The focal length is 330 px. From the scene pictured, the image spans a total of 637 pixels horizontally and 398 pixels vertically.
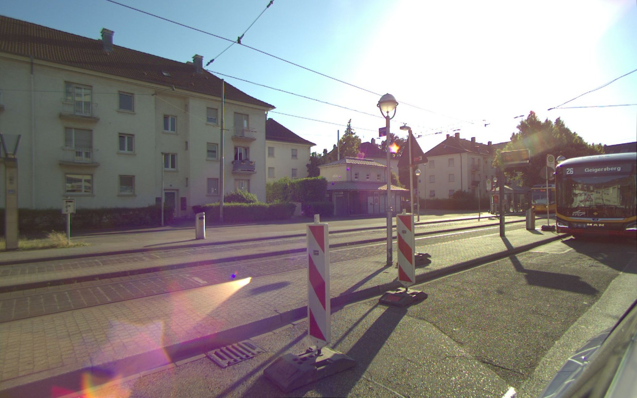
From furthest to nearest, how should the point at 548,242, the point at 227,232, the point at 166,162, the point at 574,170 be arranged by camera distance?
the point at 166,162
the point at 227,232
the point at 574,170
the point at 548,242

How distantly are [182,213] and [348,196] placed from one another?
15327 mm

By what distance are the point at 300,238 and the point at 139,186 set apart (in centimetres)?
1612

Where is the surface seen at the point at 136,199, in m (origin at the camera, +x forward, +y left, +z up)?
(23.94, 12.90, -0.29)

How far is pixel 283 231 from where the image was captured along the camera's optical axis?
654 inches

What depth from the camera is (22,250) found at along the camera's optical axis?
10393mm

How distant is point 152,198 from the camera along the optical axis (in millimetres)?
24615

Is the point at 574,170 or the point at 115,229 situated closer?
the point at 574,170

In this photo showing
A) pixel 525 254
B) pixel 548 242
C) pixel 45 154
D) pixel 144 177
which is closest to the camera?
pixel 525 254

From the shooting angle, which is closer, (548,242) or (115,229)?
(548,242)

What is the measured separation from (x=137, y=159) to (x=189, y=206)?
5.14m

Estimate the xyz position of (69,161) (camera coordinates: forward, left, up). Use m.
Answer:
(20.76, 15.45, 2.07)

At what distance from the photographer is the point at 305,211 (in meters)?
29.8

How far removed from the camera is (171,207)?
21743 mm

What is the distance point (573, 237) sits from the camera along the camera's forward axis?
13146 mm

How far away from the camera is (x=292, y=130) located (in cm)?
5231

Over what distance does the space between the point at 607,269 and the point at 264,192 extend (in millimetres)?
26459

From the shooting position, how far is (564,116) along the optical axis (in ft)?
186

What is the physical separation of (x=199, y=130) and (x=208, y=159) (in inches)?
93.5

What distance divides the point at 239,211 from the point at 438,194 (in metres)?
50.2

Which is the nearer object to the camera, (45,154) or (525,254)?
(525,254)

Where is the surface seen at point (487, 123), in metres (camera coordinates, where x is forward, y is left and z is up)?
(16.62, -8.75, 3.47)

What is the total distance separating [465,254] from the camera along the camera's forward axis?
826 centimetres
